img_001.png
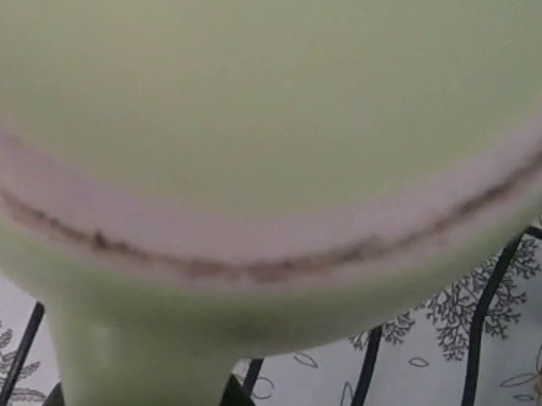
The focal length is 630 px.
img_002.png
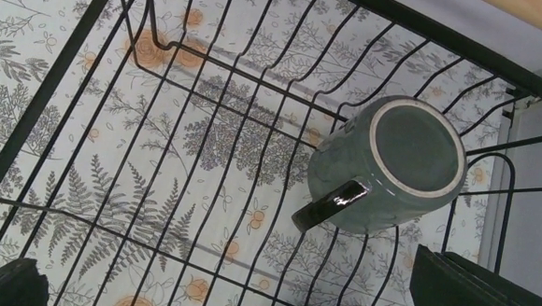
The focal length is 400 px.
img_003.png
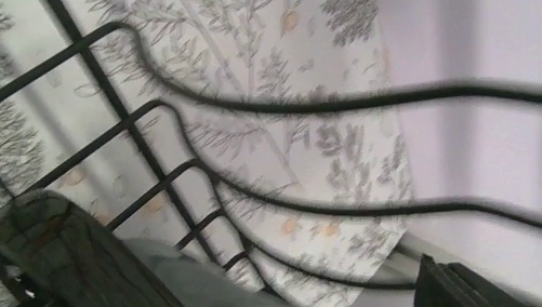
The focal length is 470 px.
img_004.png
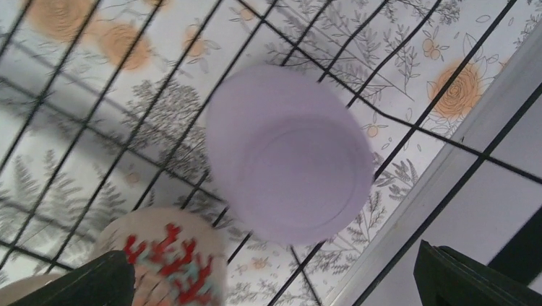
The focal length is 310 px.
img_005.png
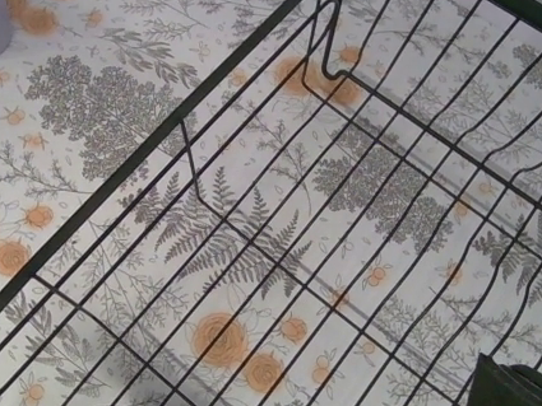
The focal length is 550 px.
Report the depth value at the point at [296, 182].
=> about 46.0 cm
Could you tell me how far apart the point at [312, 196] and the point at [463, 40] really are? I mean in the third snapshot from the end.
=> about 11.0 cm
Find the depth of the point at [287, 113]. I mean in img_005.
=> about 48.0 cm
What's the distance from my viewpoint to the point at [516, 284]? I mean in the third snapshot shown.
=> about 33.4 cm
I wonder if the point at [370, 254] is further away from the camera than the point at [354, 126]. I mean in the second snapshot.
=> yes
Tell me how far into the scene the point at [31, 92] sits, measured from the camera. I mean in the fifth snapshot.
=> about 45.9 cm
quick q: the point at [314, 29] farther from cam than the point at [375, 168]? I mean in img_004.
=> no
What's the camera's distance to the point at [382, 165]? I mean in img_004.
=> about 26.4 cm
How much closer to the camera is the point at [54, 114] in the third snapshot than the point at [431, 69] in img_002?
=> 30.6 cm
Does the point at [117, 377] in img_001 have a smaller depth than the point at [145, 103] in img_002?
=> yes
